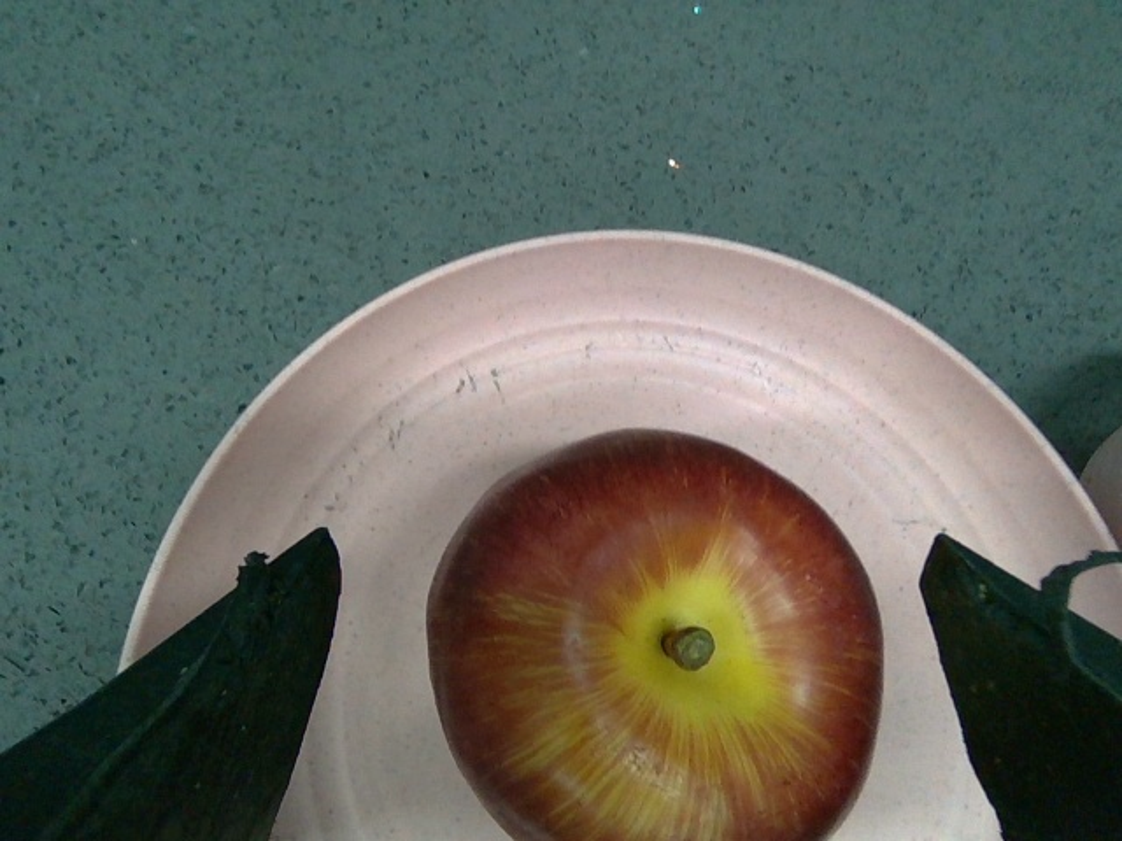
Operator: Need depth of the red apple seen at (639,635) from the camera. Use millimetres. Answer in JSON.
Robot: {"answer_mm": 99}
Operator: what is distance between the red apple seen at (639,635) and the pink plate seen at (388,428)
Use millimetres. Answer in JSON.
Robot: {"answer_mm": 98}
